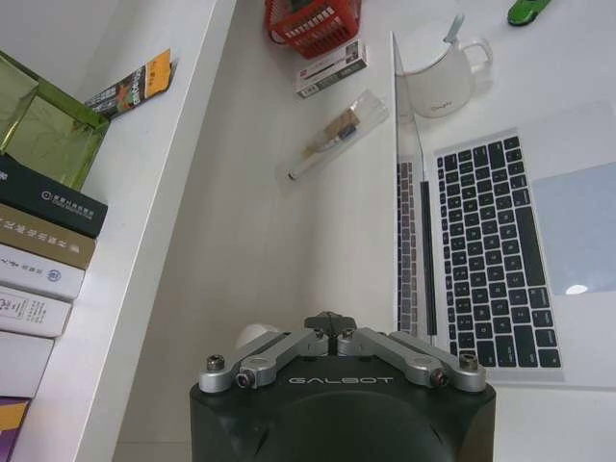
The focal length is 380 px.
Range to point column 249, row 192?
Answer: 0.649 m
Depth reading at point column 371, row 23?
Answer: 0.740 m
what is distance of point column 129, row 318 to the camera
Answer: 0.192 m
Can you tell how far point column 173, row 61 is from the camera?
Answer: 0.287 m
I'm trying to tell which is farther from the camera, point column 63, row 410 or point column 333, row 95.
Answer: point column 333, row 95
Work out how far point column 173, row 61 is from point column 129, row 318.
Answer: 0.200 m
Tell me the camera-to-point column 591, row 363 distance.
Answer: 0.339 m
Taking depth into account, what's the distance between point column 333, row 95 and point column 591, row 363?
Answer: 0.575 m
